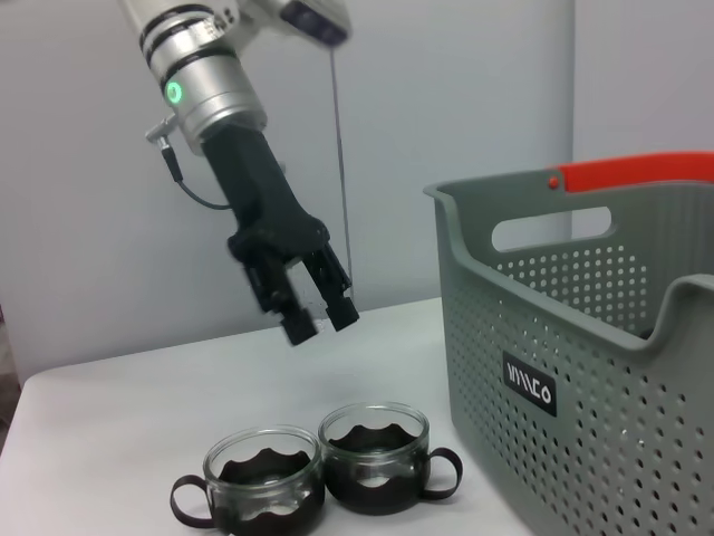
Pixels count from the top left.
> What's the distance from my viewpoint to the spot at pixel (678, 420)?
275 millimetres
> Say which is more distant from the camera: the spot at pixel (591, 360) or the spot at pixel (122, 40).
The spot at pixel (122, 40)
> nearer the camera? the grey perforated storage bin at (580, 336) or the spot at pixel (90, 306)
The grey perforated storage bin at (580, 336)
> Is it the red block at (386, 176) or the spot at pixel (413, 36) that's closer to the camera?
No red block visible
